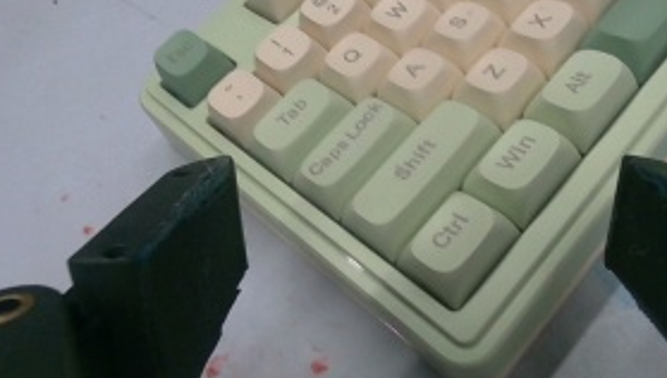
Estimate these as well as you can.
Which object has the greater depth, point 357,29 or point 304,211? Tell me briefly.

Point 357,29 lies farther out.

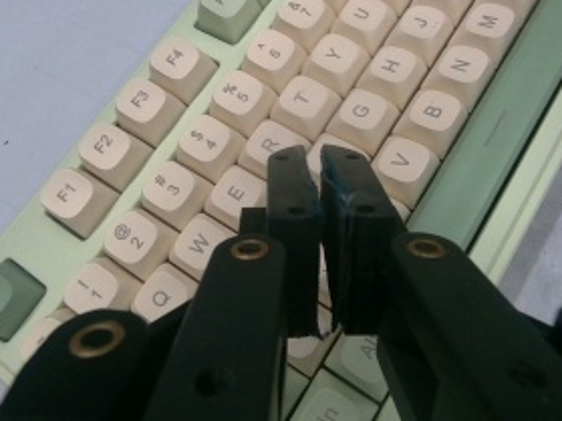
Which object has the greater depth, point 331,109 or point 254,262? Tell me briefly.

Point 331,109 lies farther out.

